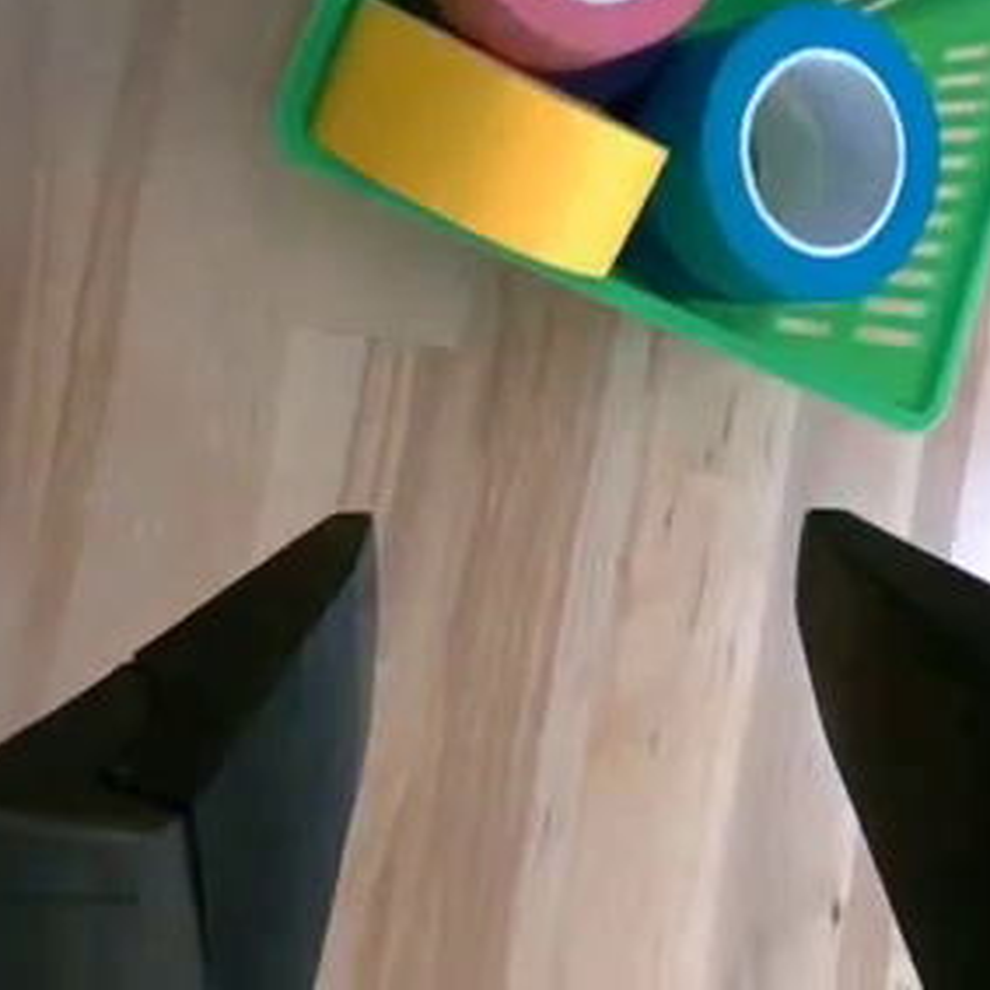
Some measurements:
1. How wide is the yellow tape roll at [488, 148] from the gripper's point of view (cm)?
2.4 centimetres
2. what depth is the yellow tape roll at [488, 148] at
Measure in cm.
17.3 centimetres
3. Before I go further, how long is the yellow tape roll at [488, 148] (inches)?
2.1 inches
